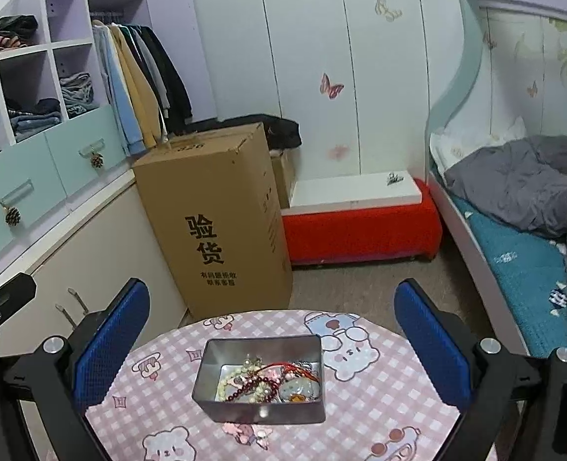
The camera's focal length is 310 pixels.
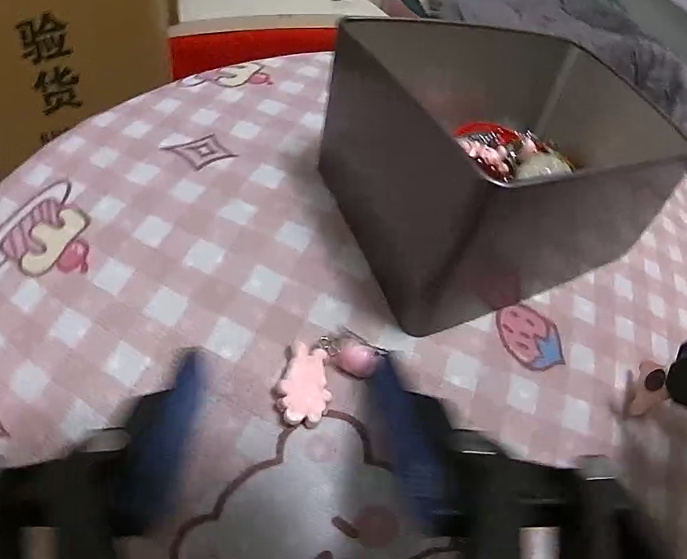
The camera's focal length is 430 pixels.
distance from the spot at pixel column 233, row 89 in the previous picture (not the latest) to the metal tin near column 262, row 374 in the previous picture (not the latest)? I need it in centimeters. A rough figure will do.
144
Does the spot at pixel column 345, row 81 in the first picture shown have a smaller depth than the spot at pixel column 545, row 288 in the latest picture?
No
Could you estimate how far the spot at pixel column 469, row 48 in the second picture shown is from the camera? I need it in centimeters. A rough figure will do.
16
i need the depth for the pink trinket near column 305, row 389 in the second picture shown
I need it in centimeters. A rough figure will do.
12
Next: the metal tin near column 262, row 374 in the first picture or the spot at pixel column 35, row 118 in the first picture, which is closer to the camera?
metal tin near column 262, row 374 in the first picture
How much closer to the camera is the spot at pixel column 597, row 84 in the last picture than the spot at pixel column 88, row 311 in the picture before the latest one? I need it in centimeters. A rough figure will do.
60
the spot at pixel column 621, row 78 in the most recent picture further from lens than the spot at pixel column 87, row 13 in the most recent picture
No
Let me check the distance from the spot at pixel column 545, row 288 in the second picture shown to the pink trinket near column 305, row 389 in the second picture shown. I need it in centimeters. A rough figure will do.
10
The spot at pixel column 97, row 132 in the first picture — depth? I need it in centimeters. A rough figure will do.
94
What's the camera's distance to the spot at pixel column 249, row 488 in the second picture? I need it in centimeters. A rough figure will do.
10
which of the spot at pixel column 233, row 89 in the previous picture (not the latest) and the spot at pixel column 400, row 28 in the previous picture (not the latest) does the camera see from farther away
spot at pixel column 233, row 89 in the previous picture (not the latest)
